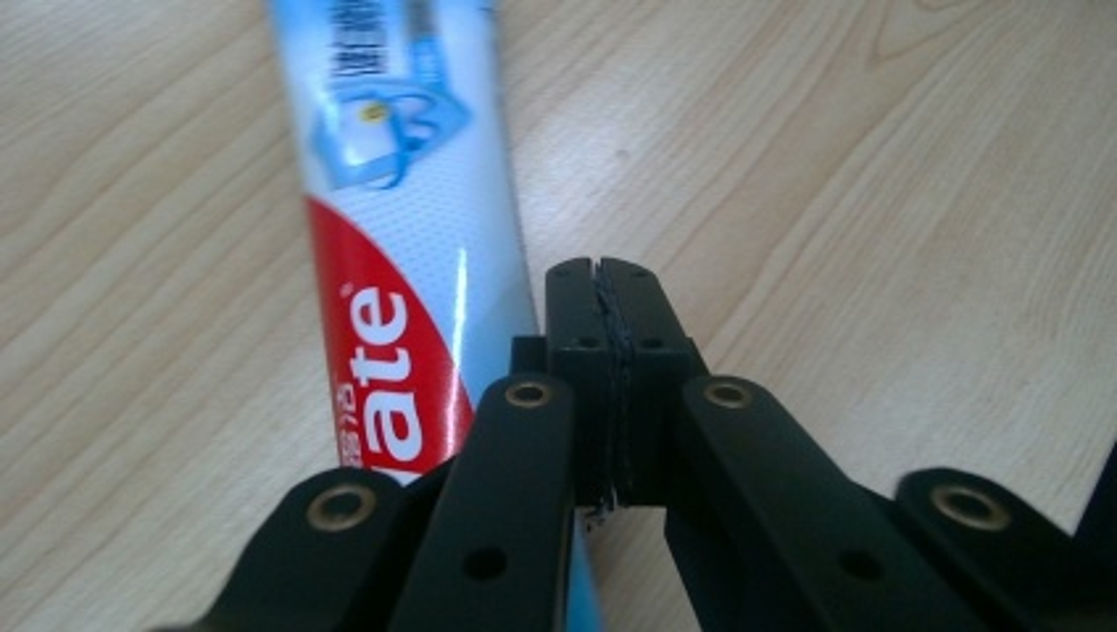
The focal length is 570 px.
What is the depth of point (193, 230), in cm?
13.1
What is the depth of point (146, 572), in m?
0.109
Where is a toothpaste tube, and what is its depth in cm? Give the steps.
Position in the image: (388, 59)
Opposite edges: (313, 245), (514, 217)
Span in the image = sqrt((514 - 313)^2 + (245 - 217)^2) = 203 px
Physical span ≈ 3.9 cm
Distance from the camera = focal length * physical span / span in the image = 570 * 3.9 / 203 = 11.0 cm
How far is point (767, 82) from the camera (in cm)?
15.9
